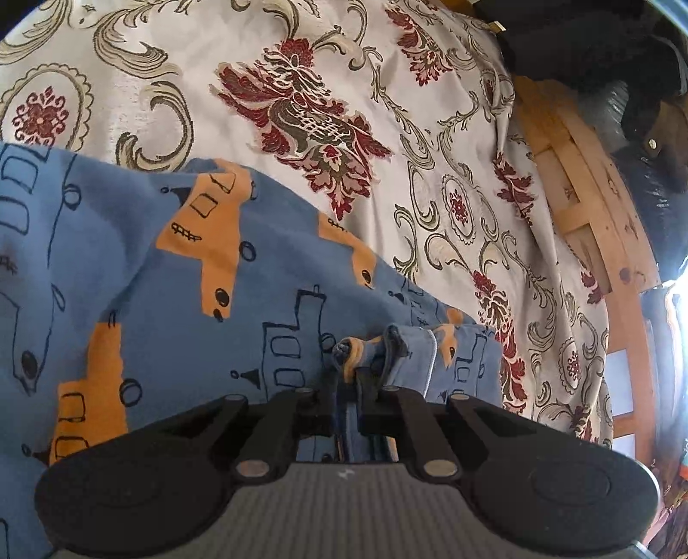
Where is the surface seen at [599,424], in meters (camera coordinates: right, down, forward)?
(0.434, 0.217, 0.387)

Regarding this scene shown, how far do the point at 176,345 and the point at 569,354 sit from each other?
451 mm

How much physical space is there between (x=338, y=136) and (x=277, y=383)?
19.3 cm

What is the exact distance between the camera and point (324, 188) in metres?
0.206

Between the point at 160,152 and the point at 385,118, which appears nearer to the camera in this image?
the point at 160,152

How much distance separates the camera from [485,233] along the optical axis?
0.376m

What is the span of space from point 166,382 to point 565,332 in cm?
44.5

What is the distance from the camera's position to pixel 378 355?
0.150 metres

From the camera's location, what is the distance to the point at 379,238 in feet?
0.766

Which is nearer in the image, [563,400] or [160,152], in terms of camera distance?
[160,152]

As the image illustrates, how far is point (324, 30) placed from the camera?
23.1 cm

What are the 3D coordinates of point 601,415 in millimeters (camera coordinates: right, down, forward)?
(449, 207, 400)

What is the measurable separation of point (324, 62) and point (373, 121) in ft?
0.271

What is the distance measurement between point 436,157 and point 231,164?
11.17 inches

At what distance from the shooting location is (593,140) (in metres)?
0.459

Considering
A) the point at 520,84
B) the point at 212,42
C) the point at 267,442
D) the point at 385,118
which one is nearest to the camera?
the point at 267,442

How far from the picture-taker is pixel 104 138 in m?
0.111

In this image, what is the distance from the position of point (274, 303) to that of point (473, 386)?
0.490 ft

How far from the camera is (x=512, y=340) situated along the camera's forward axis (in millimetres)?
354

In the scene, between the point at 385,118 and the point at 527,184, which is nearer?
the point at 385,118

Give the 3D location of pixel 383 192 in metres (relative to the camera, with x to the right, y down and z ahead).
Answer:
(0.032, -0.091, 0.264)

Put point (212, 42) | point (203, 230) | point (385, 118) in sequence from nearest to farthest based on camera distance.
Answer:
point (203, 230)
point (212, 42)
point (385, 118)

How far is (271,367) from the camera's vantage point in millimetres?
142
